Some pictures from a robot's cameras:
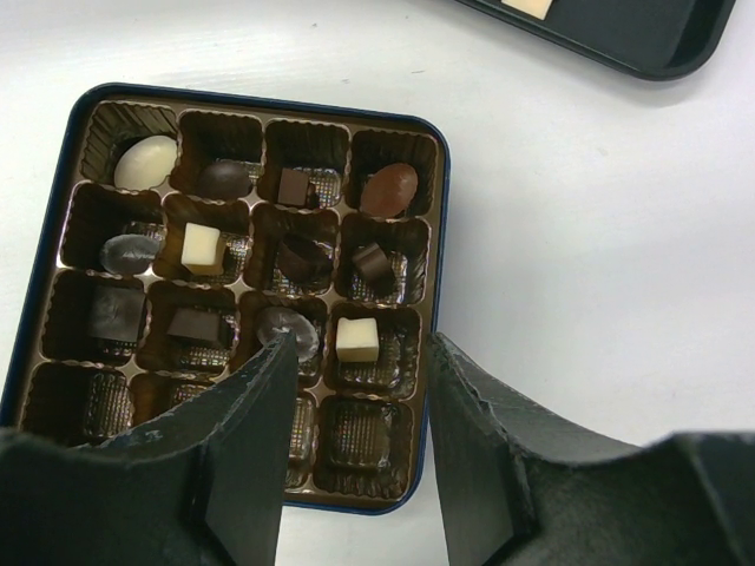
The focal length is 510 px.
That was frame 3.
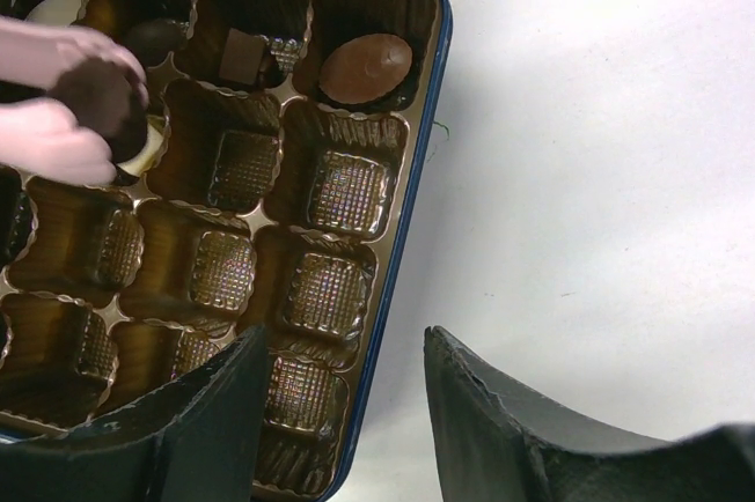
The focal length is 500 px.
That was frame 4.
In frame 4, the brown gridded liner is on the left.
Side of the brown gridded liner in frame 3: left.
